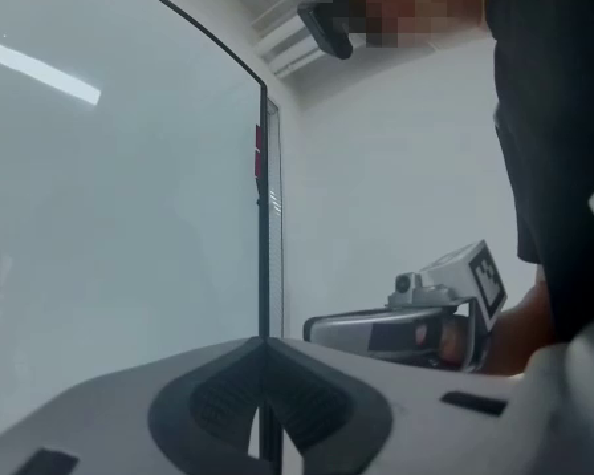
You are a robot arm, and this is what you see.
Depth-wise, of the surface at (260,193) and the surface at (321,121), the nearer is the surface at (260,193).
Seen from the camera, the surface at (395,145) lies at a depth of 98.0 centimetres.
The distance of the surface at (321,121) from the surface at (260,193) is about 121.3 centimetres.
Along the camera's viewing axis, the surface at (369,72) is 118.2 centimetres out.
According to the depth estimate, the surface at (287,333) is 74.7 centimetres from the camera.
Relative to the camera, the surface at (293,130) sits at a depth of 118.1 centimetres.
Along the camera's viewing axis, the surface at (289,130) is 113.5 centimetres out.
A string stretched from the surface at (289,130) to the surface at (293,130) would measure 5.7 centimetres.
